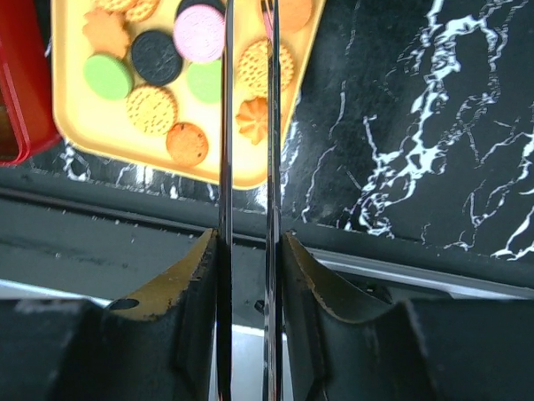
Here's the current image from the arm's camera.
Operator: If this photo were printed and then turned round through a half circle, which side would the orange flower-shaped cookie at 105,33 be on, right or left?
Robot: right
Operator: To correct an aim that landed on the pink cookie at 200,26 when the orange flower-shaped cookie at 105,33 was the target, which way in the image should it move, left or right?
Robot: left
